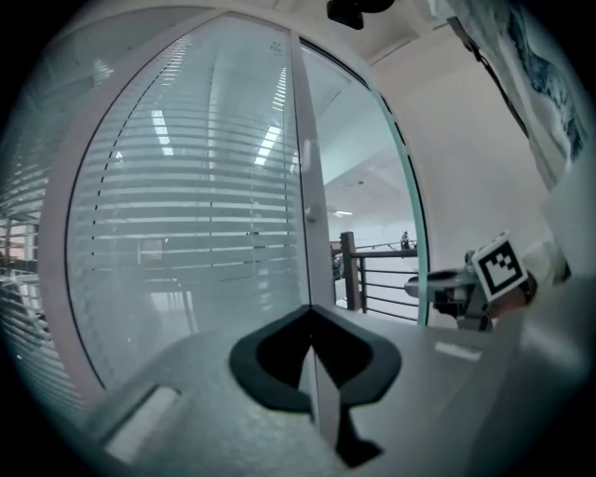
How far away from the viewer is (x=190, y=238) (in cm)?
14.5

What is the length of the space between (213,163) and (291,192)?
0.420 ft

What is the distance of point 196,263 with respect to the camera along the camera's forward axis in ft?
0.478

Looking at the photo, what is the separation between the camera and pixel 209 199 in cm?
16.2

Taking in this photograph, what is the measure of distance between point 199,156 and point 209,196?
0.206 ft

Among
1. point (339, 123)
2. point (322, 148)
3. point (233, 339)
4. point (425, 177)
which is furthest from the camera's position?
point (322, 148)

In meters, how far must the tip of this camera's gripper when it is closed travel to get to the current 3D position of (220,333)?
0.144

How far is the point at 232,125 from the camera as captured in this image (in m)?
0.183

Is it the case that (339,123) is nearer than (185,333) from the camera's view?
No

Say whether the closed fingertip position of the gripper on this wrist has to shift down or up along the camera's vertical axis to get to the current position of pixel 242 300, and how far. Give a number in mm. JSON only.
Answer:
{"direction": "down", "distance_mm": 34}

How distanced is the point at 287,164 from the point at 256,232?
13.2 cm

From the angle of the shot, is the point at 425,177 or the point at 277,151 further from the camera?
the point at 425,177

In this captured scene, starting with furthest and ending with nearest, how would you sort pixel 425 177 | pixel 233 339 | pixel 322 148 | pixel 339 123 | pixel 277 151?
1. pixel 322 148
2. pixel 339 123
3. pixel 425 177
4. pixel 277 151
5. pixel 233 339

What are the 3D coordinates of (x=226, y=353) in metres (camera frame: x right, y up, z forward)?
(-0.104, -0.163, 0.144)

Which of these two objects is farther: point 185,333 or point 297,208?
point 297,208

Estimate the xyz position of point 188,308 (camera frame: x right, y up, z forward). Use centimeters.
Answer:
(-14.0, -9.1, 13.2)

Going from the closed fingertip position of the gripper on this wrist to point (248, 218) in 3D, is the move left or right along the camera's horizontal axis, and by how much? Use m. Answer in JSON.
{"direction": "left", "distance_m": 0.084}

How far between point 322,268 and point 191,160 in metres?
0.261

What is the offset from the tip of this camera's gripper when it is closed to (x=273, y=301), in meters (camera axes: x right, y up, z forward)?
(-0.051, -0.044, 0.081)

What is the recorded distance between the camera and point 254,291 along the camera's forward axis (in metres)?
0.179

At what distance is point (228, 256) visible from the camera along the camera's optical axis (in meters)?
0.168

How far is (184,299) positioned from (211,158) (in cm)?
19.1

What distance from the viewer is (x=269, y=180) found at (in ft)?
0.689

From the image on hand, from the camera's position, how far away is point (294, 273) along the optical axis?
0.701 feet

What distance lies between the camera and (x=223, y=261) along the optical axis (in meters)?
0.164

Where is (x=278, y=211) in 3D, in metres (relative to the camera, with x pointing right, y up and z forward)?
(-0.037, 0.037, 0.213)

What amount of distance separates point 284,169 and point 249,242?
13.7cm
